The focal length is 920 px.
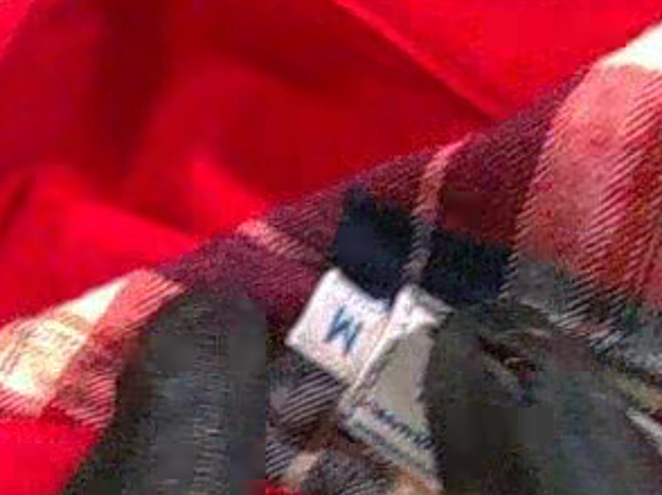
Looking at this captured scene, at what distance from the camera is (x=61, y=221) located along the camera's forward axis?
134 mm

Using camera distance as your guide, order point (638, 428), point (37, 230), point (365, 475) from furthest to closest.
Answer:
point (37, 230), point (365, 475), point (638, 428)

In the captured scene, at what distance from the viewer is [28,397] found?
0.335 feet

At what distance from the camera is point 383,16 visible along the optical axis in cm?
12.6

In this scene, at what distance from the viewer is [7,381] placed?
10.4cm

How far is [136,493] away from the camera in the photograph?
6.3 cm

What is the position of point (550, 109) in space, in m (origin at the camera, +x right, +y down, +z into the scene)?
(0.024, -0.015, 0.103)

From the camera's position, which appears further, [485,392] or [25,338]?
[25,338]

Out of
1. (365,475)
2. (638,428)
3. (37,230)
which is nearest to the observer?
(638,428)

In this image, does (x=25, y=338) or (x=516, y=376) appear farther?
(x=25, y=338)

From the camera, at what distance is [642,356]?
10.0 centimetres

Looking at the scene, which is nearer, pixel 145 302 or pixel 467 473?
pixel 467 473

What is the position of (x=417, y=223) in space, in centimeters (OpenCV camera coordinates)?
(1.0, -0.3, 10.6)

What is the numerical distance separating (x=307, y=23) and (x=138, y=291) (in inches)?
1.82

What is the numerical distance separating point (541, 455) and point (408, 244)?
40mm

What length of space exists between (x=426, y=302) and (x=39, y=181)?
0.220ft

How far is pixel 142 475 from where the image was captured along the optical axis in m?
0.065

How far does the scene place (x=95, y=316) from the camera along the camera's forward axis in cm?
10.8

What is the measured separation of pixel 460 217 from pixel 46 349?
51 millimetres

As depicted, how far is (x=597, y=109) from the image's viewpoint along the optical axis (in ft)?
0.327

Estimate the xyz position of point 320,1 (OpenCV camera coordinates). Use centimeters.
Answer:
(-0.2, -3.4, 12.6)
